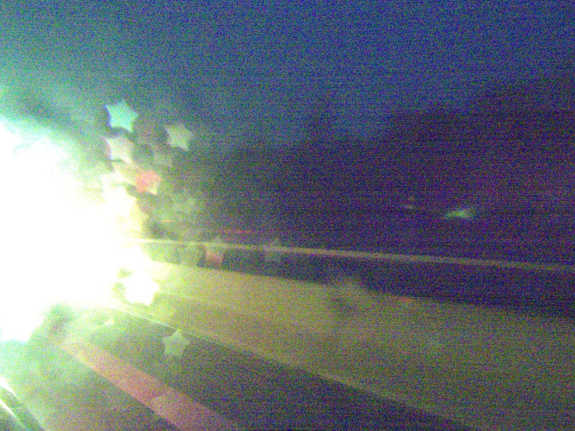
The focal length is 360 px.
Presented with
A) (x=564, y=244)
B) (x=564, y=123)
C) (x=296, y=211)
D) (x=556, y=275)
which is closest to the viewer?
(x=556, y=275)

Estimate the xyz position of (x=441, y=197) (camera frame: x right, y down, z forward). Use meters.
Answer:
(13.96, -1.54, 32.40)

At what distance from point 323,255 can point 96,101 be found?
15.2 ft

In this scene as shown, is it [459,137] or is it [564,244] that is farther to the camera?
[459,137]

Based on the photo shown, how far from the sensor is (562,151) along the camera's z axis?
27.2 m

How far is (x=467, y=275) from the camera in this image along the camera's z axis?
4.31 meters

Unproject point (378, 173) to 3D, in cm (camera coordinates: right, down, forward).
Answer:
(812, -366, 3196)

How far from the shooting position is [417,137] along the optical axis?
32343 mm

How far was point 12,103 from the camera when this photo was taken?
1.08m

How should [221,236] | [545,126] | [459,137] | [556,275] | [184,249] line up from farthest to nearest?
[221,236] > [459,137] > [545,126] > [184,249] > [556,275]

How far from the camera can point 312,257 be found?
584cm

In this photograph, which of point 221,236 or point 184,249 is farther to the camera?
point 221,236

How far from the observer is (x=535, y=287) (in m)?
3.86

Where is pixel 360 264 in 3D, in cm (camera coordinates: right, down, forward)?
(107, 70, 524)

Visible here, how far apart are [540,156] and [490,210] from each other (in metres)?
5.78

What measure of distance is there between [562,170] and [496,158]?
20.2ft

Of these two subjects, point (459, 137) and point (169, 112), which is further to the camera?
point (459, 137)

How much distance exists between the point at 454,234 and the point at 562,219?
9.79 meters

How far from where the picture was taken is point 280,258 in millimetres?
6263

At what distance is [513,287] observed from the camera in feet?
13.0

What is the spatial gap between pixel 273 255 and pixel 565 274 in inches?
162

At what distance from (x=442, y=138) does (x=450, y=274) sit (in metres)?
29.4

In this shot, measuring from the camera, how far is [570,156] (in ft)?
84.8
